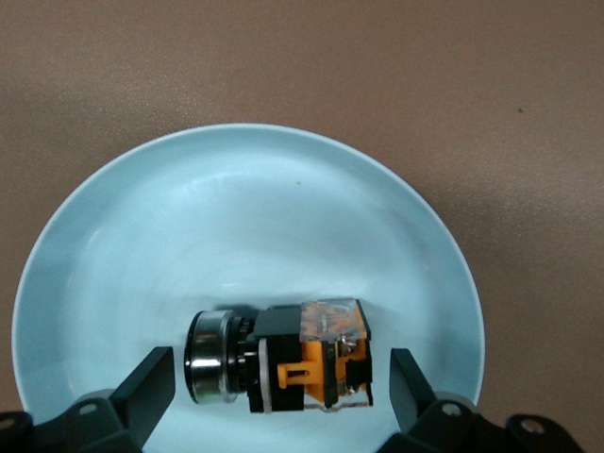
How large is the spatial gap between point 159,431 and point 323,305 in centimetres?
9.7

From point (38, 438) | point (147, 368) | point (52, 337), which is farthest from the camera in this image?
point (52, 337)

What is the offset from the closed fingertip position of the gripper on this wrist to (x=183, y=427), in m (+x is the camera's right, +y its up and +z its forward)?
(-0.045, -0.028, 0.001)

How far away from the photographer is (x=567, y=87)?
0.146 meters

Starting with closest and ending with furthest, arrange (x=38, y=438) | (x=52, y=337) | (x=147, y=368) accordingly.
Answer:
(x=38, y=438) → (x=147, y=368) → (x=52, y=337)

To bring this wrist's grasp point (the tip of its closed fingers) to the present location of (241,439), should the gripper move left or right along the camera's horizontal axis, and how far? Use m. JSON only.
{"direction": "left", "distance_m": 0.019}

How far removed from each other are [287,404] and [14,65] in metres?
0.167

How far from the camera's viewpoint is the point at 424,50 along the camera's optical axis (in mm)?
144

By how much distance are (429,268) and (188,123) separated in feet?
0.373

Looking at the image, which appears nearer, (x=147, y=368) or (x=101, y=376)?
(x=147, y=368)

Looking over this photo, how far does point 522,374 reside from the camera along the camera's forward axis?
0.549 ft

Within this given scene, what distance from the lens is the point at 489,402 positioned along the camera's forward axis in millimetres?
170

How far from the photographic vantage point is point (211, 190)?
14.6 cm

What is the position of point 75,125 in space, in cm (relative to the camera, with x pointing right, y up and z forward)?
(-9.3, 4.2, 14.7)

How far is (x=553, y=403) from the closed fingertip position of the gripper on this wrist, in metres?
0.128

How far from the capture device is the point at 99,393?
158 mm

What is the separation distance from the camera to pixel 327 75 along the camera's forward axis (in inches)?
5.70

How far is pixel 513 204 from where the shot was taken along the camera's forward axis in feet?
0.505

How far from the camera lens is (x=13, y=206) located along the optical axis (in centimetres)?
15.2

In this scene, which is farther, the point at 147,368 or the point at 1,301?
the point at 1,301

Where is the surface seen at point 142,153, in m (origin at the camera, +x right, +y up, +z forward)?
(-0.060, 0.028, 0.134)

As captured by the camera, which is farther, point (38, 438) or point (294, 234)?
point (294, 234)

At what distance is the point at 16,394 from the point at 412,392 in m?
0.175

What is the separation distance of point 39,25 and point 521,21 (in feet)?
0.616

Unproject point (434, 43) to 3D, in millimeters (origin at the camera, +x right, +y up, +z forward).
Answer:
(51, 74, 143)

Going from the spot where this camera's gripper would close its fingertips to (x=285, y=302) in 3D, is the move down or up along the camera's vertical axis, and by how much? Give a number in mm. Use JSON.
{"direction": "up", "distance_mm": 32}

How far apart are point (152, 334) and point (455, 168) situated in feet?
0.482
